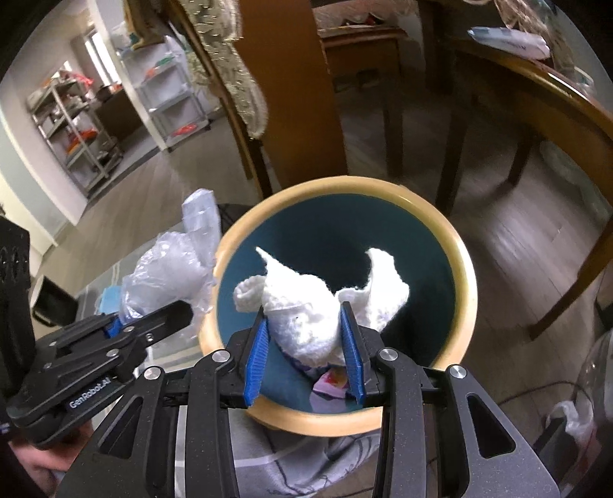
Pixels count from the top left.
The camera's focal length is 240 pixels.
what depth is the spot at pixel x=497, y=300 at
around 37.1 centimetres
Is the spot at pixel x=436, y=157 nearer to the camera than the spot at pixel x=370, y=127, or the other way round?
the spot at pixel x=436, y=157
Let me know the depth of the spot at pixel x=180, y=242.
around 11.2 centimetres
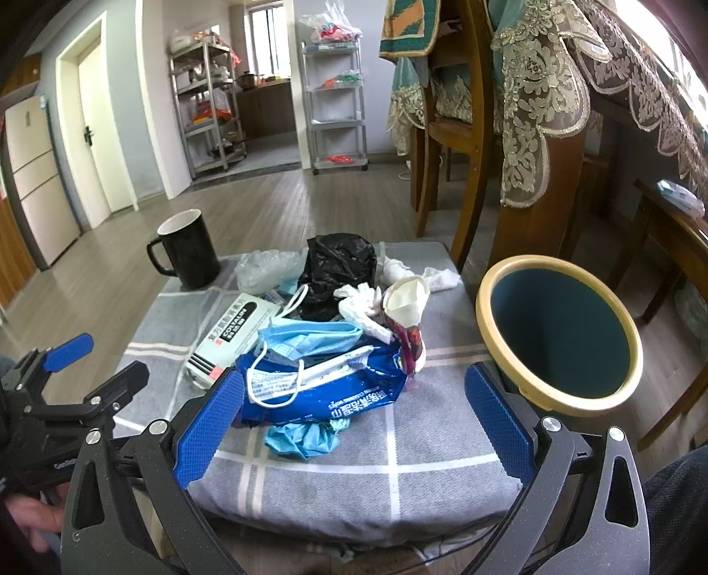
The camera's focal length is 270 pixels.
what depth is the spot at pixel x=404, y=488 at
around 18.2 centimetres
Is the spot at pixel x=350, y=189 nearer to the camera than the spot at pixel x=223, y=267, or the other way round?
the spot at pixel x=223, y=267
Let me know the depth of the spot at pixel x=372, y=84.
around 130.6 centimetres
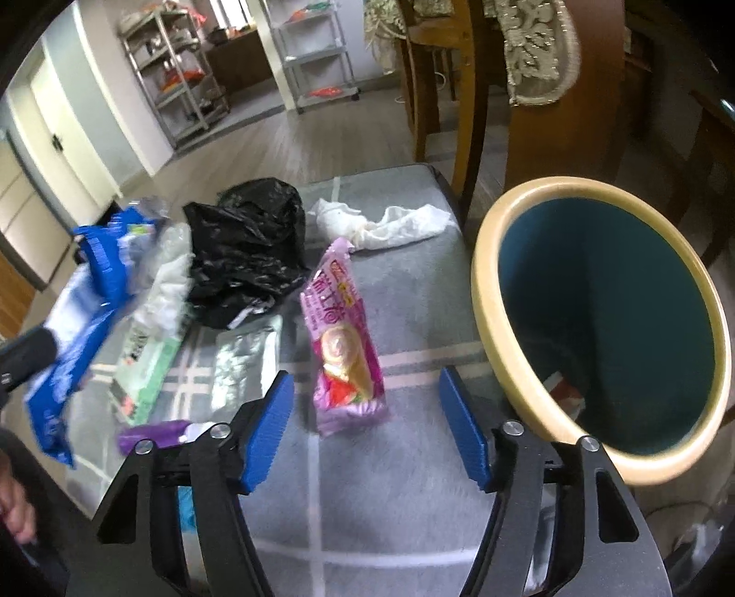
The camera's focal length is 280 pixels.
what depth is the spot at pixel x=497, y=104 at
around 95.1 centimetres
Is the spot at pixel x=363, y=499 nearer to the camera than the spot at pixel x=411, y=121, or the other way round?
the spot at pixel x=363, y=499
Let me know the depth of the spot at pixel x=381, y=67.
around 69.8 centimetres
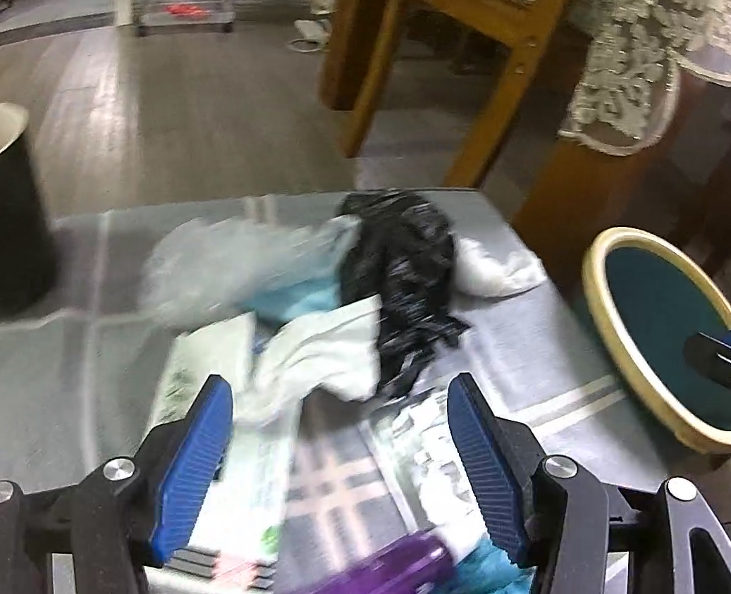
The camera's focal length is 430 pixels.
what depth is the spot at pixel x=455, y=242 at
around 28.6 centimetres
Is the spot at pixel x=27, y=282 nearer to the camera than the spot at pixel x=622, y=249, or the other way round?
the spot at pixel x=27, y=282
Let me know the depth of the spot at pixel x=94, y=287.
around 24.7 centimetres
